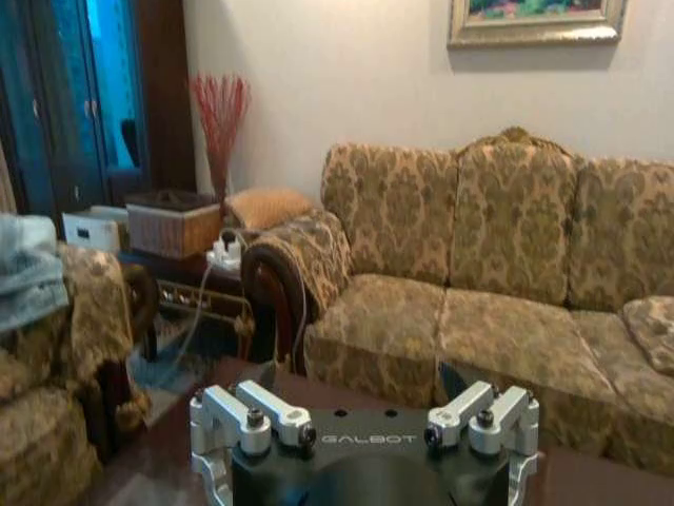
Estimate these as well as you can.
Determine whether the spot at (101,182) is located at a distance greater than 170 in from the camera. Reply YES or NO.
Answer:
NO.
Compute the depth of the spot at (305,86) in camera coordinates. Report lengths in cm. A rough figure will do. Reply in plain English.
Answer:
The distance from the camera to the spot at (305,86) is 224 cm.
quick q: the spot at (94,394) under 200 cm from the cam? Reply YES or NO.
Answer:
YES.
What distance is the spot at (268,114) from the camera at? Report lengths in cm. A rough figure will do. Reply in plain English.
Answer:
In camera coordinates, the spot at (268,114) has a depth of 236 cm.
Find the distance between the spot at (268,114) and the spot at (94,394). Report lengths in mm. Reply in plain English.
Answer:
Taking depth into account, the spot at (268,114) and the spot at (94,394) are 1695 mm apart.
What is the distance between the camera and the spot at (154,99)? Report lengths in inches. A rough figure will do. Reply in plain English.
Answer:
The camera is separated from the spot at (154,99) by 89 in.
